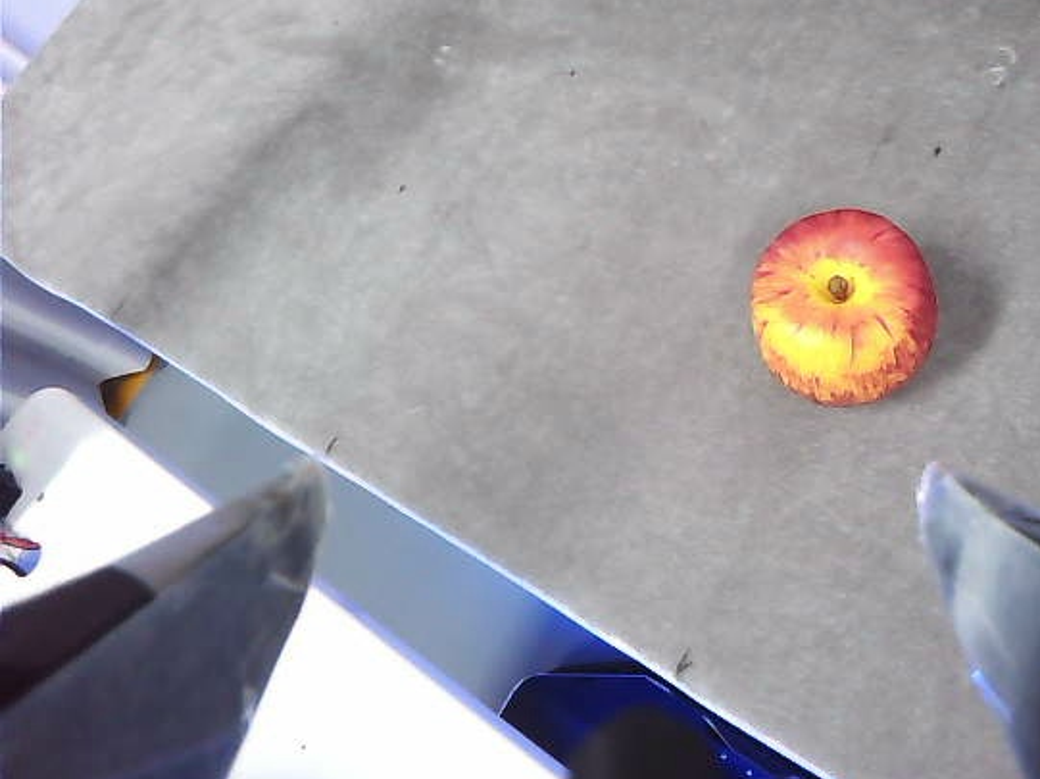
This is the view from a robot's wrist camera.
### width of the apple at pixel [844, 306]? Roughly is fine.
The apple at pixel [844, 306] is approximately 7 centimeters in width.

